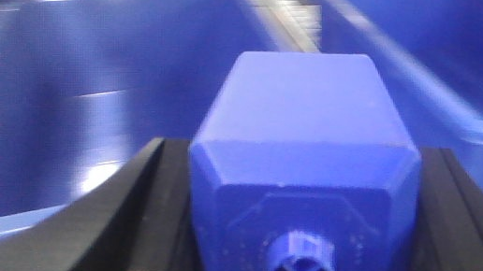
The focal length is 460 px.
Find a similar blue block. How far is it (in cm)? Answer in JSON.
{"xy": [304, 156], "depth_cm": 8.5}
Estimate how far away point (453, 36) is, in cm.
88.8
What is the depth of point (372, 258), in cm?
8.4
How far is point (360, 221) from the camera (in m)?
0.08
